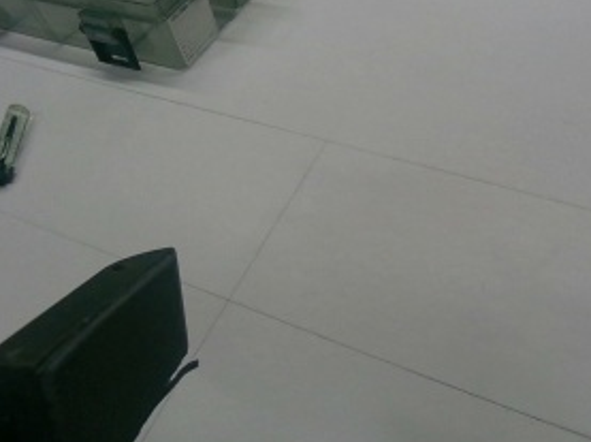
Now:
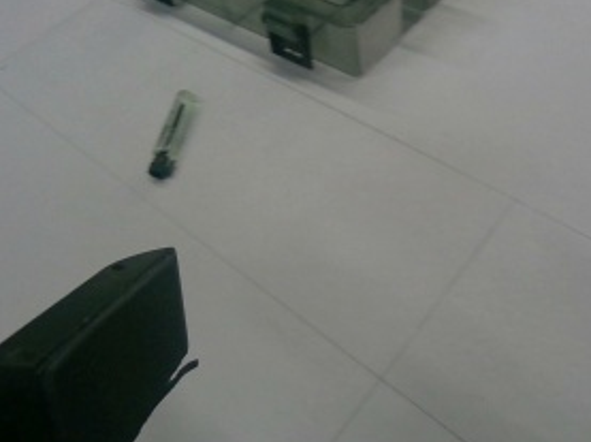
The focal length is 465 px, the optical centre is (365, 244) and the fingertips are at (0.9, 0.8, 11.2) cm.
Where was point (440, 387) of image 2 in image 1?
[280, 294]
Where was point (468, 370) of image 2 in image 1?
[301, 276]
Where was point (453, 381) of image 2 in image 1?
[290, 287]
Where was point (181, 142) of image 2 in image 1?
[18, 150]
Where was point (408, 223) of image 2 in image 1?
[239, 176]
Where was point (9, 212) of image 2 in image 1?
out of view
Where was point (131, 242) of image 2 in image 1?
out of view
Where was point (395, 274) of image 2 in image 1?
[232, 217]
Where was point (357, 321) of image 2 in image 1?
[203, 261]
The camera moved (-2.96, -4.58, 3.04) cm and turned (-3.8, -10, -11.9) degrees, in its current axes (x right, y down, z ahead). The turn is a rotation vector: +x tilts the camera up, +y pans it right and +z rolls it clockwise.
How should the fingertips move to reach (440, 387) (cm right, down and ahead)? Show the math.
In image 1: (280, 294)
Lens distortion: small
Without the rotation = (280, 294) rotated by (3.8, 10, 11.9) degrees = (357, 253)
Shift in y = 253 - 387 = -134 px
Pixels from centre = 253 - 244 = 9 px
Depth = (focal length * move down - pixels from centre * move ahead) / shift = (465 * (-4.58) - 9 * 3.04) / (-134) = (-2129.7 - 27.36) / (-134) = -2157.06 / (-134) = 16.1 cm
Right of the camera = (x - centre x) * depth / focal length = (440 - 365) * 16.1 / 465 = 2.6 cm
Down from the camera = (y - centre y) * depth / focal length = (387 - 244) * 16.1 / 465 = 5.0 cm
From the fingertips = (right, down, depth) - fingertips = (2.6, 5.0, 16.1) - (0.9, 0.8, 11.2) = (1.7, 4.2, 4.9) cm
Between the fingers? no
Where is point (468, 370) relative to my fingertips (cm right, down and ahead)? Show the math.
In image 1: (301, 276)
Lens distortion: small
Without the rotation = (301, 276) rotated by (3.8, 10, 11.9) degrees = (380, 240)
Shift in y = 240 - 370 = -130 px
Pixels from centre = 240 - 244 = -4 px
Depth = (focal length * move down - pixels from centre * move ahead) / shift = (465 * (-4.58) - (-4) * 3.04) / (-130) = (-2129.7 - (-12.16)) / (-130) = -2117.54 / (-130) = 16.3 cm
Right of the camera = (x - centre x) * depth / focal length = (468 - 365) * 16.3 / 465 = 3.6 cm
Down from the camera = (y - centre y) * depth / focal length = (370 - 244) * 16.3 / 465 = 4.4 cm
From the fingertips = (right, down, depth) - fingertips = (3.6, 4.4, 16.3) - (0.9, 0.8, 11.2) = (2.7, 3.6, 5.1) cm
Between the fingers? no
